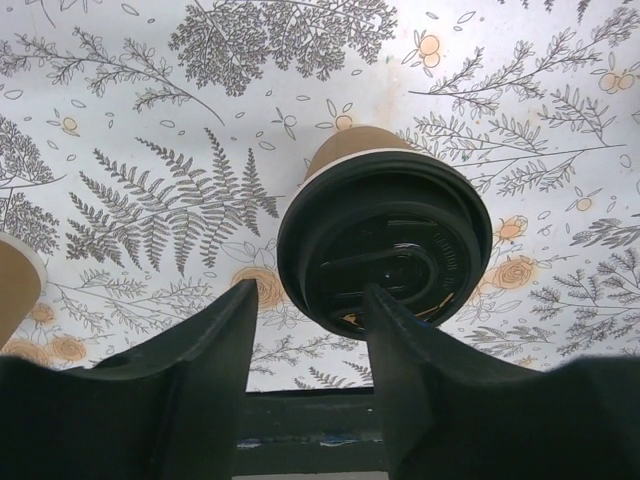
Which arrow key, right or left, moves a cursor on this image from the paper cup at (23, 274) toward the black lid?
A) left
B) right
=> B)
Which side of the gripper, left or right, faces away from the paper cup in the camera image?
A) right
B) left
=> A)
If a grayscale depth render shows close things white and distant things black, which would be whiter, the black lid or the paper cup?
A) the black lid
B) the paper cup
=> A)
